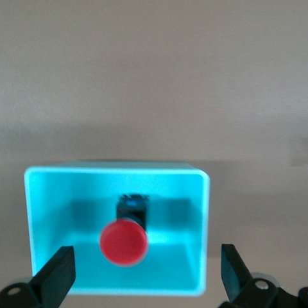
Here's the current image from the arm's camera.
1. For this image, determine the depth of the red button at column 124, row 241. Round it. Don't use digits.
nineteen centimetres
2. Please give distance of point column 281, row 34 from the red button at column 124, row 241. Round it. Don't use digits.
twenty-four centimetres
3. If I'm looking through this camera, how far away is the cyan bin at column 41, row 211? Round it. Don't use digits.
twenty-one centimetres
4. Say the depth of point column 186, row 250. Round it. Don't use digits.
twenty-six centimetres
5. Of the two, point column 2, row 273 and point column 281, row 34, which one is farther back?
point column 2, row 273
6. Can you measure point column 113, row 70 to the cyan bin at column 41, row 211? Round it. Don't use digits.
fifteen centimetres
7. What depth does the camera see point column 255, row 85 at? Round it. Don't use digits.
twenty-five centimetres
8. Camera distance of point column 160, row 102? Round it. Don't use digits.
twenty-five centimetres
